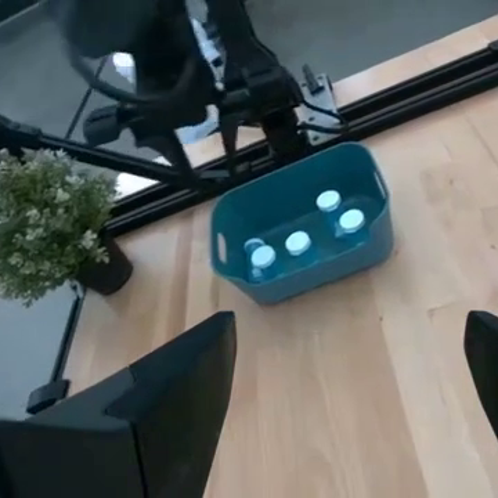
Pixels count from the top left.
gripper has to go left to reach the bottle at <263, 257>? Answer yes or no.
Yes.
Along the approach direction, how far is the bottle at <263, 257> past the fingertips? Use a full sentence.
Projected onto the approach axis, the distance from the fingertips to the bottle at <263, 257> comes to 14.0 inches.
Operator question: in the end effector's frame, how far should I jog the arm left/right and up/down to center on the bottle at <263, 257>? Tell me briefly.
Move 2.3 inches left and 4.8 inches down.
